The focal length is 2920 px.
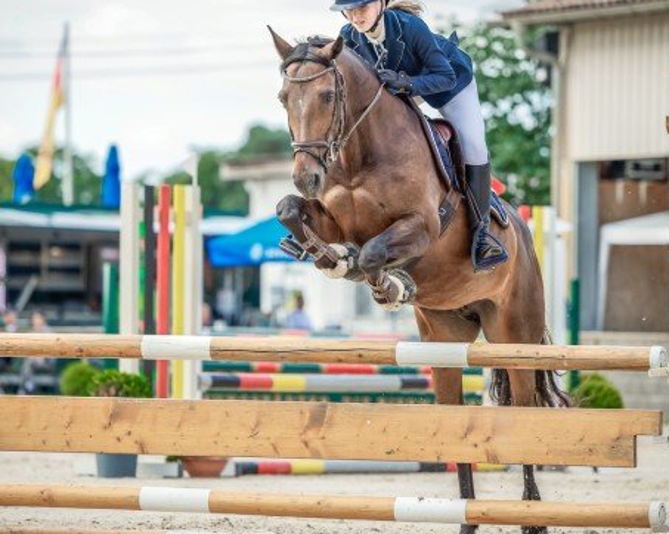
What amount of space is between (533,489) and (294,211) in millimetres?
2376

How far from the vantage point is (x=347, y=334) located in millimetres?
30904

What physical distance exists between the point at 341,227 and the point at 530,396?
226cm

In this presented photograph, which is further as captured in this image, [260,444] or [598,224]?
[598,224]

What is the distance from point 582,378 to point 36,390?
8.29 meters

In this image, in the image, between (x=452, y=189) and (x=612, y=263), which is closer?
(x=452, y=189)

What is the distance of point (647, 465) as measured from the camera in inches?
792

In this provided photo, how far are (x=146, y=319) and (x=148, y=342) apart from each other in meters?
7.48

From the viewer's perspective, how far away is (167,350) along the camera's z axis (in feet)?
34.6

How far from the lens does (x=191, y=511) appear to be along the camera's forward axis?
10.5m

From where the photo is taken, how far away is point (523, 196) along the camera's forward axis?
35277 millimetres

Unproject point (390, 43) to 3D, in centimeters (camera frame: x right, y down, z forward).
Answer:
(22, -86, 1120)

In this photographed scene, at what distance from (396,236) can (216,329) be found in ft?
78.4

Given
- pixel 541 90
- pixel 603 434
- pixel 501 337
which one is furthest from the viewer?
pixel 541 90

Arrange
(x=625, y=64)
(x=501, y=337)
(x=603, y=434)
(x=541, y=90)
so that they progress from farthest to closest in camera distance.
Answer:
(x=541, y=90), (x=625, y=64), (x=501, y=337), (x=603, y=434)

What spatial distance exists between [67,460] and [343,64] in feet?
34.0

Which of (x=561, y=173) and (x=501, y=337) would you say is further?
(x=561, y=173)

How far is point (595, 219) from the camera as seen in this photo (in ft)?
101

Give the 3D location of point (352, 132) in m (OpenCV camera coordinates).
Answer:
(0.06, -0.49, 10.52)

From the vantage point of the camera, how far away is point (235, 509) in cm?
1042

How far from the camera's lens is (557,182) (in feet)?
102

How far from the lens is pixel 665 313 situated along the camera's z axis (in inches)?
1204

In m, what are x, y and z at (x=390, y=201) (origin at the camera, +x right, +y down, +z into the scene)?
(0.21, -0.24, 10.66)
